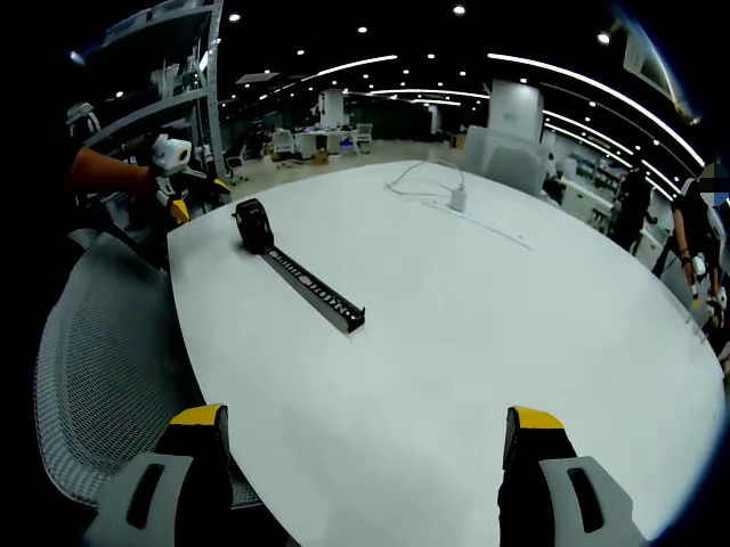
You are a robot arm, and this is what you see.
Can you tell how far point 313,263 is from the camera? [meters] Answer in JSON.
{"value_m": 0.341}
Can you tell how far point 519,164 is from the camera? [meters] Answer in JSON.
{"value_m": 0.859}
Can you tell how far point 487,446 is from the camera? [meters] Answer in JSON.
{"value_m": 0.153}
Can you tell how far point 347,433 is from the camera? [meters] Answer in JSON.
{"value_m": 0.169}
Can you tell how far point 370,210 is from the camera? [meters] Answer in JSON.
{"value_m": 0.479}
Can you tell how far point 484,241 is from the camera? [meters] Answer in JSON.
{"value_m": 0.397}
